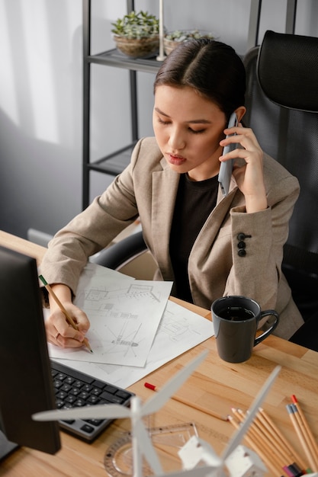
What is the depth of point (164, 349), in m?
1.198
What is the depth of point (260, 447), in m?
0.943
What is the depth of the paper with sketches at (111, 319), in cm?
129.3
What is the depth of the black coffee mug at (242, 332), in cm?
114.4
